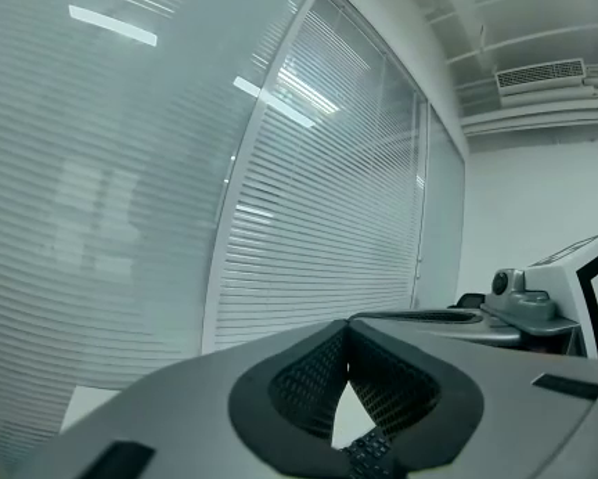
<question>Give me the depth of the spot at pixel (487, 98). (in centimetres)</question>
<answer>Approximately 135.8 centimetres.</answer>
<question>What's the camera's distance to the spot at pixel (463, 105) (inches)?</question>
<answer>Approximately 61.9 inches.</answer>
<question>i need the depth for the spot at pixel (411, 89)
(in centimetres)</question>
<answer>Maybe 94.7 centimetres.</answer>
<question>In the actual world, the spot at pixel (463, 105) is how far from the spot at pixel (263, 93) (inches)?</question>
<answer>About 95.1 inches, straight-line.</answer>
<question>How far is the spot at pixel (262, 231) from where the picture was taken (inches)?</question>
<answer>It's roughly 21.8 inches from the lens.</answer>
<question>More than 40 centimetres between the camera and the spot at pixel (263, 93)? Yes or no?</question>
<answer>Yes.</answer>
